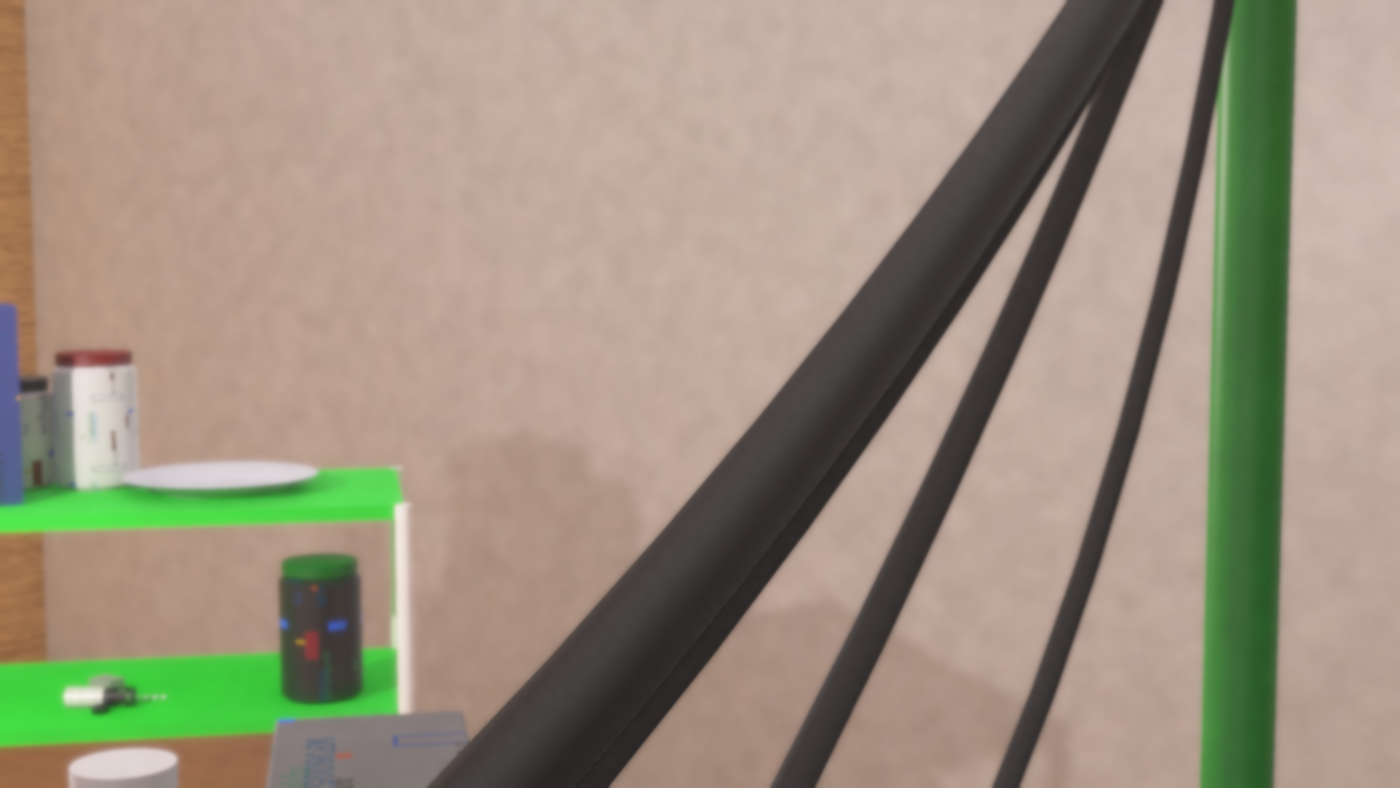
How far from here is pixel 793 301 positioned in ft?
11.175

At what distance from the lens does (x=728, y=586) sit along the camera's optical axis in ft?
0.730

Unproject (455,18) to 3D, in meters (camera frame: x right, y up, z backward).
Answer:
(-0.514, 0.789, -3.815)

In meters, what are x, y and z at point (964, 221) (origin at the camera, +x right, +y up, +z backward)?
(0.040, 0.026, -0.277)

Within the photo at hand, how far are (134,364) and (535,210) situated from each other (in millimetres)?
1328

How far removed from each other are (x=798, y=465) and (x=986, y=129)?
0.281 feet

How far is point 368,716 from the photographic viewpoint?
0.567 m

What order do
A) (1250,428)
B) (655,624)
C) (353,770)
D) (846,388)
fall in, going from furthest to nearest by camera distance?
(353,770), (1250,428), (846,388), (655,624)

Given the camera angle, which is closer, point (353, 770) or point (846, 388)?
point (846, 388)

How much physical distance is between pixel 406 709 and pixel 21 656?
3.197 m

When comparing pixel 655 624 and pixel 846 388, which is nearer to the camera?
pixel 655 624

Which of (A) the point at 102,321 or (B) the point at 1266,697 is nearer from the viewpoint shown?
(B) the point at 1266,697

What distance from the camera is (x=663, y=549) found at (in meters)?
0.220

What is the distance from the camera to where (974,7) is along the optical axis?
3155 mm

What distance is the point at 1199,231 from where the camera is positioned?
296.4 cm

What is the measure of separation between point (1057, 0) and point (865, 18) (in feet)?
1.211

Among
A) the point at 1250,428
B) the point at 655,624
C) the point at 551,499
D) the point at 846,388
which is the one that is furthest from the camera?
the point at 551,499

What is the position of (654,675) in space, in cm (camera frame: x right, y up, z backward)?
(-0.5, -3.3, -21.0)

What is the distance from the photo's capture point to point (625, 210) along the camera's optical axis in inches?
142.02

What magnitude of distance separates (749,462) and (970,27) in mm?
3035

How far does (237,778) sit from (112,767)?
3.479m

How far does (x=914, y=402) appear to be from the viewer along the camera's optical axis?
10.762 ft

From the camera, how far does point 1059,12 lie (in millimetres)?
323
